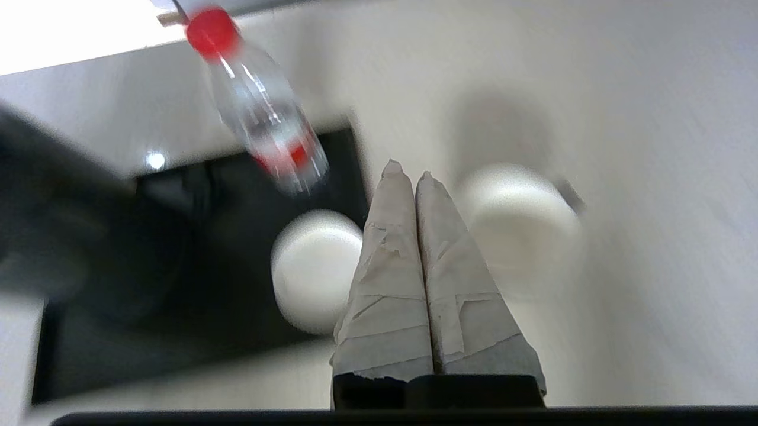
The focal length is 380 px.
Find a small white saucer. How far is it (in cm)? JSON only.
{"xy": [317, 266], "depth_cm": 39.1}
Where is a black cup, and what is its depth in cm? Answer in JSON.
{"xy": [87, 229], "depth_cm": 30.3}
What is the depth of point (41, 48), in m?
0.526
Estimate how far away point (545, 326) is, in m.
0.354
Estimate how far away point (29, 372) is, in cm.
37.4
